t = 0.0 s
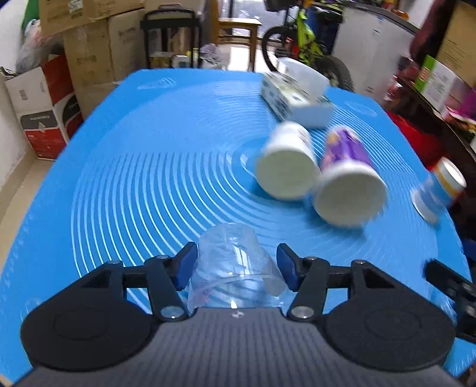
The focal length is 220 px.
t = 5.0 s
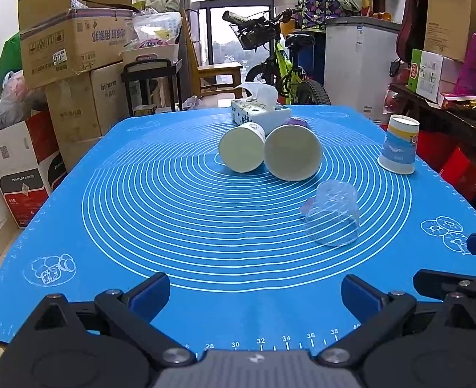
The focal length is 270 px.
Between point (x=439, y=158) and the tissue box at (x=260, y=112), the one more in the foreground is the tissue box at (x=260, y=112).
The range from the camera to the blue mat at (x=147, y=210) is 13.7 in.
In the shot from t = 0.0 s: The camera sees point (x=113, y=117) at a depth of 13.6 in.
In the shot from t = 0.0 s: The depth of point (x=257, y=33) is 58.8 in.
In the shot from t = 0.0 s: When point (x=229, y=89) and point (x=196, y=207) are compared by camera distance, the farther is point (x=229, y=89).
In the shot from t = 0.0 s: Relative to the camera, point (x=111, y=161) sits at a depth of 10.9 in.
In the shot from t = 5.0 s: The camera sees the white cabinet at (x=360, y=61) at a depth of 52.0 in.
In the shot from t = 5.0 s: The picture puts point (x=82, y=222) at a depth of 13.0 in.
